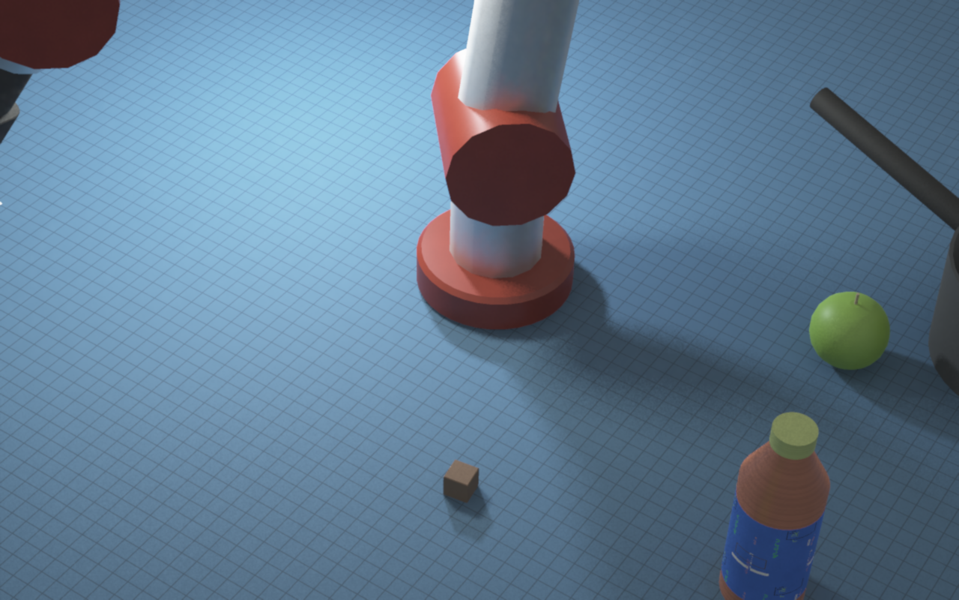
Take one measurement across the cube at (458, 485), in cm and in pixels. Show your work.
Physical size ~ 2.7 cm
Endpoints: (454, 498), (467, 464)
Size in the image = sqrt((467 - 454)**2 + (498 - 464)**2) = 36 px
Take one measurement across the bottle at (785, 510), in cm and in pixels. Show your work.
Physical size ~ 6.0 cm
Endpoints: (733, 500), (823, 518)
Size in the image = sqrt((823 - 733)**2 + (518 - 500)**2) = 92 px
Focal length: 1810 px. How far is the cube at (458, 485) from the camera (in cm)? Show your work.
Distance from the camera = focal length * physical size / size in the image = 1810 * 2.7 / 36 = 135.8 cm
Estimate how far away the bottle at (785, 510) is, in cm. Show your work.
Distance from the camera = focal length * physical size / size in the image = 1810 * 6.0 / 92 = 118.0 cm
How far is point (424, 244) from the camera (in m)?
1.49
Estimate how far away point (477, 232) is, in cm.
143.1
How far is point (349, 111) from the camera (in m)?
1.68
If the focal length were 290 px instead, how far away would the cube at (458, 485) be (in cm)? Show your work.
Distance from the camera = focal length * physical size / size in the image = 290 * 2.7 / 36 = 21.8 cm
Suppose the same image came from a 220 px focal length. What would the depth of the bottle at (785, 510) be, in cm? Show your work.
Distance from the camera = focal length * physical size / size in the image = 220 * 6.0 / 92 = 14.3 cm
